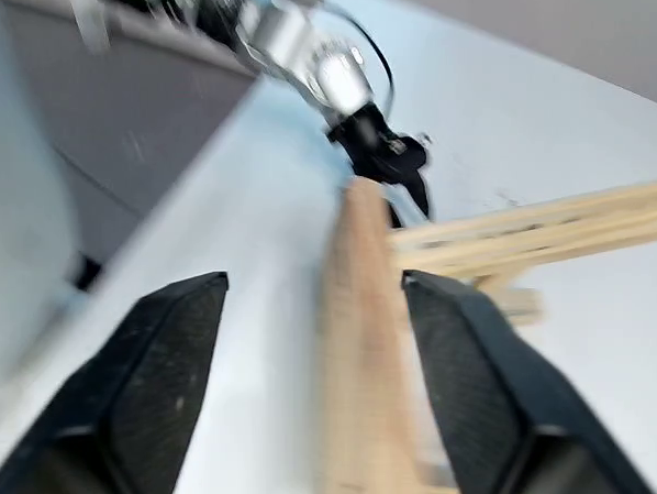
Input: The spot at [335, 69]: how much farther than the spot at [181, 441], in mm? Roughly is fine. Tell me briefly.
Output: 235 mm more distance.
Input: The spot at [254, 265]: how much farther than the spot at [31, 187], in mm? Roughly is fine. Tell me briefly.
Output: 96 mm more distance.
Input: Between the spot at [254, 265] and the spot at [14, 229], how far is it, in mm? Roughly is fine. Tell me briefly.
Output: 165 mm
Input: Figure out whether the spot at [237, 127] or the spot at [14, 229] is nearer the camera. Tell me briefly.
Output: The spot at [14, 229] is closer.
Input: what's the real distance the spot at [207, 177] to the spot at [335, 69]
In mm, please. Roughly is fine. Tell me briefly.
Output: Looks like 166 mm.
Input: Taking depth into account, what's the distance between the spot at [181, 441] and the spot at [31, 187], in mm? Roughly is fine. Tell me briefly.
Output: Best guess: 225 mm.
